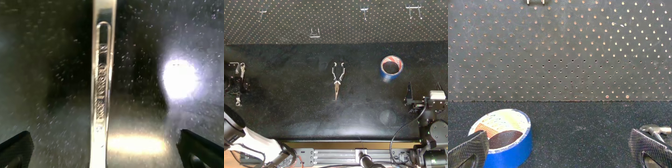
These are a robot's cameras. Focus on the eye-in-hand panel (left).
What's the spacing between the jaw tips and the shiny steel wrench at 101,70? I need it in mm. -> 45 mm, roughly.
